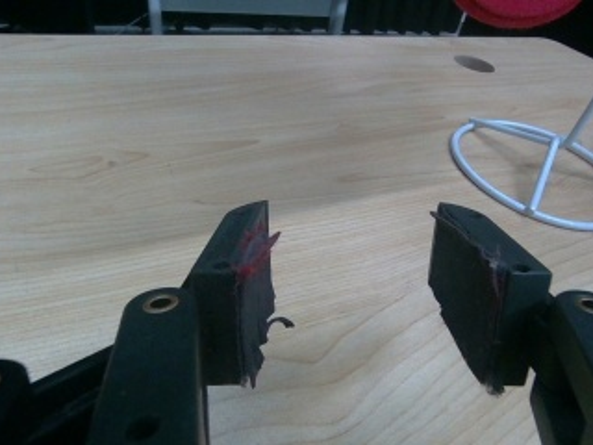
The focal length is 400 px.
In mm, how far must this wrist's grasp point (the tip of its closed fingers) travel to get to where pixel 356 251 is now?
105

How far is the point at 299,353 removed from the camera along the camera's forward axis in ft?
0.542

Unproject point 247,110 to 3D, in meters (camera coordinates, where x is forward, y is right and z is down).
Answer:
(0.309, -0.037, -0.085)

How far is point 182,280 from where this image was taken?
184mm

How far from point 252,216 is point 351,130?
0.229m

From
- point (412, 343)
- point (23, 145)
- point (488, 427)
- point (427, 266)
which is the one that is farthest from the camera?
point (23, 145)

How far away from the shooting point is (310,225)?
0.223m

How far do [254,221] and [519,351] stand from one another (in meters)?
0.061

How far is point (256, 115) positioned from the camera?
0.305 metres

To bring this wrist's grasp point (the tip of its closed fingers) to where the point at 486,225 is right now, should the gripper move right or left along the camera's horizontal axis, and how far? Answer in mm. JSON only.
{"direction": "right", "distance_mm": 28}

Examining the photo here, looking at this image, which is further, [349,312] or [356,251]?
[356,251]

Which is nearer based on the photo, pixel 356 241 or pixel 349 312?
pixel 349 312

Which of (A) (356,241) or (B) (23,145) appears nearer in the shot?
(A) (356,241)

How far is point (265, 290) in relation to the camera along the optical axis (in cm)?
9.4

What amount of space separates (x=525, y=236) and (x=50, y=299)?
255 millimetres

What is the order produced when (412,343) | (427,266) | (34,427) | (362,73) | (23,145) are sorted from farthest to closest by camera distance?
(362,73)
(23,145)
(427,266)
(412,343)
(34,427)

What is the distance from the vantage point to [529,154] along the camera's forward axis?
32.1 cm

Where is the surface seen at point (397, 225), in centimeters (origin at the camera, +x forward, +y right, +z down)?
(23.3, 5.9, 0.2)

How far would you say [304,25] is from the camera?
1.917 m

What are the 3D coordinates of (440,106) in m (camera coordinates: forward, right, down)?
(0.364, 0.132, -0.107)

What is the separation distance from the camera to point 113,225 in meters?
0.204

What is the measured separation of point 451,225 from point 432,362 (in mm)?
101

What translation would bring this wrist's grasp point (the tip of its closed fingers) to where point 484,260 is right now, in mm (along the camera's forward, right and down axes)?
(-34, 22, 5)

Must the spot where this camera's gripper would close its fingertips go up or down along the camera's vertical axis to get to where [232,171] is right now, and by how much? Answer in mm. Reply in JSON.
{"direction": "up", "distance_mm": 33}

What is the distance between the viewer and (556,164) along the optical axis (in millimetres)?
317

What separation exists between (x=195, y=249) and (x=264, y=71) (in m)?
0.224

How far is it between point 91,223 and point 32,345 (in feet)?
0.219
